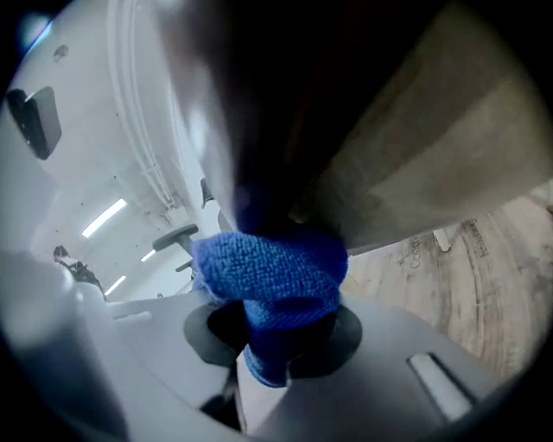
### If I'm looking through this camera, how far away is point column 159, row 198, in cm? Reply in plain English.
The distance from the camera to point column 159, row 198 is 256.8 centimetres.

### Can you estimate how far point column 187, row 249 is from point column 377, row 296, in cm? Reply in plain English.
The estimated distance from point column 187, row 249 to point column 377, row 296 is 80.4 centimetres.

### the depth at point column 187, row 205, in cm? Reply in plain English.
The distance from the camera to point column 187, row 205 is 371.0 centimetres.

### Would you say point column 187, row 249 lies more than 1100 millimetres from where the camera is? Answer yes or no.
no

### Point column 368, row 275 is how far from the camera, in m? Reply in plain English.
The camera is separated from point column 368, row 275 by 0.450 metres.

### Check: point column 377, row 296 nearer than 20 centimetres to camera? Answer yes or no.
no

